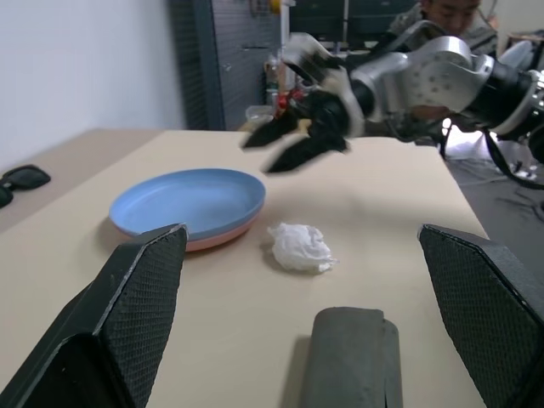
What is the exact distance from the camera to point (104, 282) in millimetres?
66

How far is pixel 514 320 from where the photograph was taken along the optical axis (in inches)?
2.45

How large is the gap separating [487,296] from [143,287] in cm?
7.3

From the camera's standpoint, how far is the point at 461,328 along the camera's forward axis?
8.0cm

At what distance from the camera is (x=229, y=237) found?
36.3 centimetres

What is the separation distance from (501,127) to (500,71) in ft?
0.180

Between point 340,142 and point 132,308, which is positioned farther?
point 340,142

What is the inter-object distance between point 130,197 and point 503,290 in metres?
0.440

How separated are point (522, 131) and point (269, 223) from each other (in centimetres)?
28.6

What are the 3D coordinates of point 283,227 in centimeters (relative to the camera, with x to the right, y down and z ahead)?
(1.1, 2.2, 35.1)

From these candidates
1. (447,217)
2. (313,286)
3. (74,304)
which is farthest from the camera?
(447,217)

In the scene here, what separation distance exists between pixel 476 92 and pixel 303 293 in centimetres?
25.2

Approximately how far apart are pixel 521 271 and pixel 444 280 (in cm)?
2.3

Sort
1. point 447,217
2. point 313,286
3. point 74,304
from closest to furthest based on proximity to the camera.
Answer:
1. point 74,304
2. point 313,286
3. point 447,217

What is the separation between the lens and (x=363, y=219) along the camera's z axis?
0.413 metres

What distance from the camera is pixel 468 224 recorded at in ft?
1.311

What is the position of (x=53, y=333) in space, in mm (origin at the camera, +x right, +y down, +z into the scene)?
(-38, 22, 57)

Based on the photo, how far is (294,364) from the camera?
24.6cm

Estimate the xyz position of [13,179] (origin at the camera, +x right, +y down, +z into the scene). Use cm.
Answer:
(-39.9, -4.2, 50.8)

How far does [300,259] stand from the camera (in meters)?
0.327

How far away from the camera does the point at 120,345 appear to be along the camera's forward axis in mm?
61

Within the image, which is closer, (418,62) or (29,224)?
(418,62)
